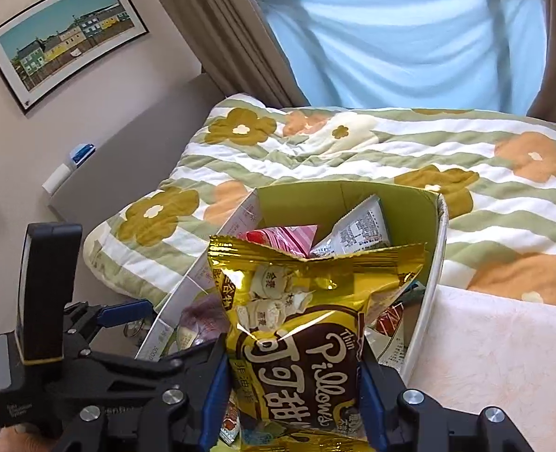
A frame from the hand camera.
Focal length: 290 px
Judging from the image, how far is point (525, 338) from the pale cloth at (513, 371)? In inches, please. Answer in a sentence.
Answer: The distance of point (525, 338) from the pale cloth at (513, 371) is about 1.7 inches.
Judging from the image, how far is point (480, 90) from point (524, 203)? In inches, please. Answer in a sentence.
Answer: The distance of point (480, 90) from point (524, 203) is about 29.7 inches.
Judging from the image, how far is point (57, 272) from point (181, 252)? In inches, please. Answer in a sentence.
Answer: The distance of point (57, 272) from point (181, 252) is about 26.8 inches.
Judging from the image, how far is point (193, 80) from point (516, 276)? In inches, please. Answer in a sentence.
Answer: The distance of point (193, 80) from point (516, 276) is about 58.7 inches.
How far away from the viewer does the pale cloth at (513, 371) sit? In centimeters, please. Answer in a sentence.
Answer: The pale cloth at (513, 371) lies at roughly 18.9 centimeters from the camera.
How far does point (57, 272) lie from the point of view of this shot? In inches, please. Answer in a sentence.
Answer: The camera sees point (57, 272) at a depth of 4.4 inches.
